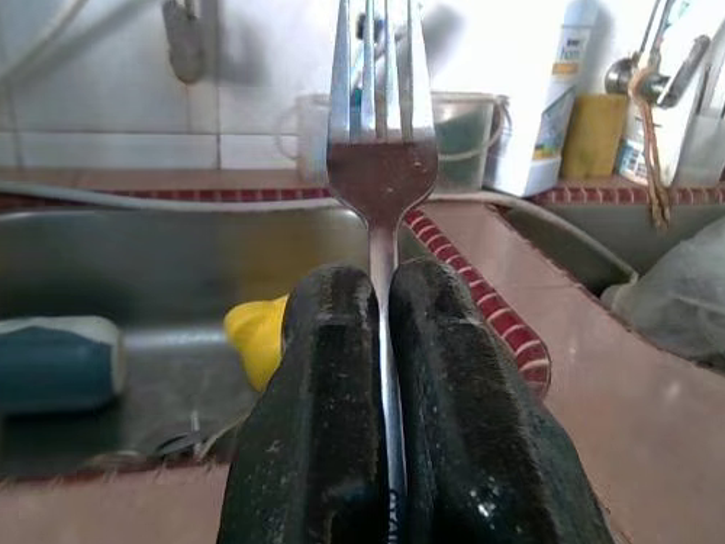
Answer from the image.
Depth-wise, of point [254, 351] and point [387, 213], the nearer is point [387, 213].
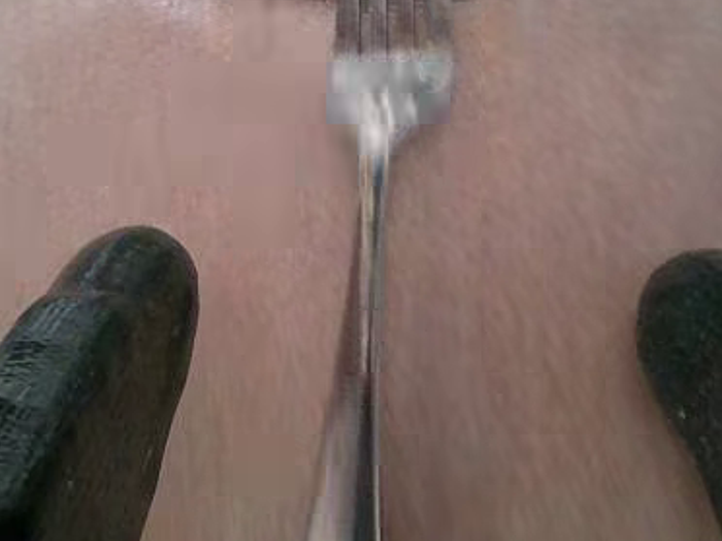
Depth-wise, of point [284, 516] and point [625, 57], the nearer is point [284, 516].
